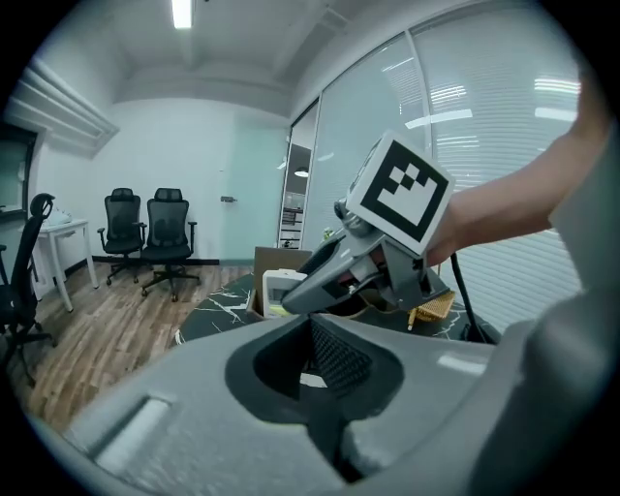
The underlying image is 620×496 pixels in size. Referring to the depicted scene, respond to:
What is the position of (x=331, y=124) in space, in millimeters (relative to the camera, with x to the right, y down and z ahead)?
(197, -1092, 1102)

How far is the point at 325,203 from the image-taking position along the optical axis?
47.01 inches

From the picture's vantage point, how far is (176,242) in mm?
1377

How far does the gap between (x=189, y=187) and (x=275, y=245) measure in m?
1.531

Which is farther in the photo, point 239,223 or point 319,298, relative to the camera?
point 239,223

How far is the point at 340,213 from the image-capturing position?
0.483ft

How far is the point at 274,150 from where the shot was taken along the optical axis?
6.553 feet

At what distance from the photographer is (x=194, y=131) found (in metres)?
1.385

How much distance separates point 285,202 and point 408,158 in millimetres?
2355

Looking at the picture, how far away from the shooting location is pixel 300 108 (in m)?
1.677

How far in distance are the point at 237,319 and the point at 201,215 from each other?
207.0 cm

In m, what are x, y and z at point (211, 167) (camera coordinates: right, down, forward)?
(-1.345, -1.062, 1.644)

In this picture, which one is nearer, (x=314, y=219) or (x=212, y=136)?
(x=314, y=219)

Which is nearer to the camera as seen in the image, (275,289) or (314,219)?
(275,289)

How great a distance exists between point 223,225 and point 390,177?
88.18 inches

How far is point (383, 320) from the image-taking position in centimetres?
19.5

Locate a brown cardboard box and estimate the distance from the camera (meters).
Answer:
(264, 259), 0.197 meters

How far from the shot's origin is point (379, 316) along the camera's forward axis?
19.2cm
